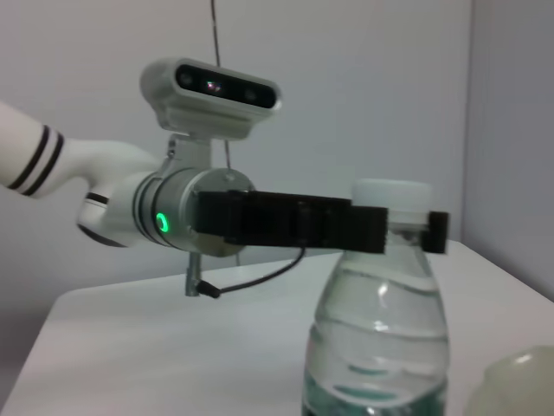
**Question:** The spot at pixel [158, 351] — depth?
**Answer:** Maybe 22.4 inches.

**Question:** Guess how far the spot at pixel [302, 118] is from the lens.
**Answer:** It's 29.4 inches away.

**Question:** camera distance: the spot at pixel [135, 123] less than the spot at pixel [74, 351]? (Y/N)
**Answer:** N

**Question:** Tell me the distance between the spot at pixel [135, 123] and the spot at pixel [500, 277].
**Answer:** Best guess: 20.6 inches.

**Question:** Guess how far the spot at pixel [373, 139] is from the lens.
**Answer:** Somewhere near 30.6 inches.

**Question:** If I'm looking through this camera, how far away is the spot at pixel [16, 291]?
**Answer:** Roughly 29.0 inches from the viewpoint.

